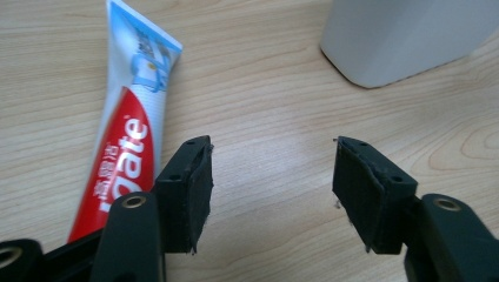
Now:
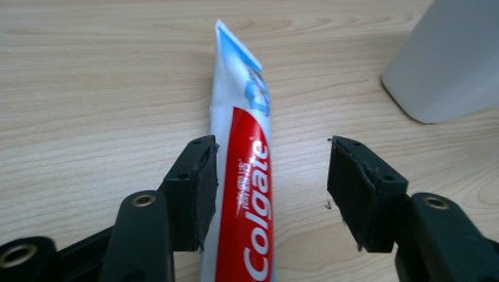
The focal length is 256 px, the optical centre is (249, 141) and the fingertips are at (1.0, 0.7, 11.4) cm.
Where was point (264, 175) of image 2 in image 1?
[136, 158]
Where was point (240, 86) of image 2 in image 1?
[127, 62]
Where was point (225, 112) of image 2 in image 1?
[115, 95]
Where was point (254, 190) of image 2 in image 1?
[118, 177]
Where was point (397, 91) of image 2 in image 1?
[335, 57]
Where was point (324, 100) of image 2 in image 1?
[252, 74]
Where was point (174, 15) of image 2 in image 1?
[89, 3]
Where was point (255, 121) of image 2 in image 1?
[135, 98]
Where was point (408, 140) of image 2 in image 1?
[350, 108]
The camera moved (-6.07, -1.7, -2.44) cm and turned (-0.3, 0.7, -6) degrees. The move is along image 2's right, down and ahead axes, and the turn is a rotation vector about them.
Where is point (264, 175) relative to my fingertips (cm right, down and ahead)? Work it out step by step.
Match in image 1: (136, 158)
Lens distortion: small
With the camera's turn undone = (136, 158) rotated by (0.3, -0.7, 6) degrees = (131, 145)
Disparity in x = 131 - 264 = -133 px
Pixels from centre = 131 - 249 = -118 px
Depth = (focal length · move right - pixels from centre · move ahead) / disparity = (256 · (-6.07) - (-118) · (-2.44)) / (-133) = (-1553.92 - 287.92) / (-133) = -1841.84 / (-133) = 13.8 cm
Right of the camera = (x - centre x) · depth / focal length = (264 - 249) · 13.8 / 256 = 0.8 cm
Down from the camera = (y - centre y) · depth / focal length = (175 - 141) · 13.8 / 256 = 1.8 cm
Offset = (right, down, depth) - fingertips = (0.8, 1.8, 13.8) - (1.0, 0.7, 11.4) = (-0.2, 1.1, 2.4) cm
Between the fingers? no
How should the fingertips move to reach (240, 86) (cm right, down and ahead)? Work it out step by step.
Match in image 1: (127, 62)
Lens distortion: small
With the camera's turn undone = (127, 62) rotated by (0.3, -0.7, 6) degrees = (132, 47)
Disparity in x = 132 - 240 = -108 px
Pixels from centre = 132 - 249 = -117 px
Depth = (focal length · move right - pixels from centre · move ahead) / disparity = (256 · (-6.07) - (-117) · (-2.44)) / (-108) = (-1553.92 - 285.48) / (-108) = -1839.4 / (-108) = 17.0 cm
Right of the camera = (x - centre x) · depth / focal length = (240 - 249) · 17.0 / 256 = -0.6 cm
Down from the camera = (y - centre y) · depth / focal length = (86 - 141) · 17.0 / 256 = -3.7 cm
Offset = (right, down, depth) - fingertips = (-0.6, -3.7, 17.0) - (1.0, 0.7, 11.4) = (-1.6, -4.4, 5.6) cm
Between the fingers? no
